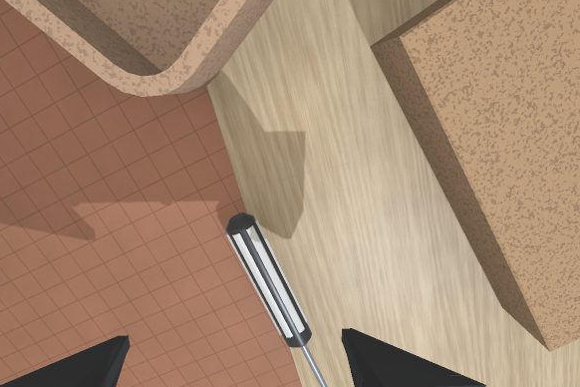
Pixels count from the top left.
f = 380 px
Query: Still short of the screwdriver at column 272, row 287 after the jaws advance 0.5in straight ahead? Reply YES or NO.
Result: YES
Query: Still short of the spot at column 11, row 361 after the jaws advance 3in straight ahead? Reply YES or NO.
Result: NO
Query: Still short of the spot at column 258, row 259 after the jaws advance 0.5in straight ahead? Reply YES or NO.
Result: YES
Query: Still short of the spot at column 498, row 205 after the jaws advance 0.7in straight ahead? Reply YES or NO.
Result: NO
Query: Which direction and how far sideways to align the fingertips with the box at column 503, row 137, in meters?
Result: right 0.09m
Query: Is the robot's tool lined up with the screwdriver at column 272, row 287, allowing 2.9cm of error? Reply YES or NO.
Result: YES
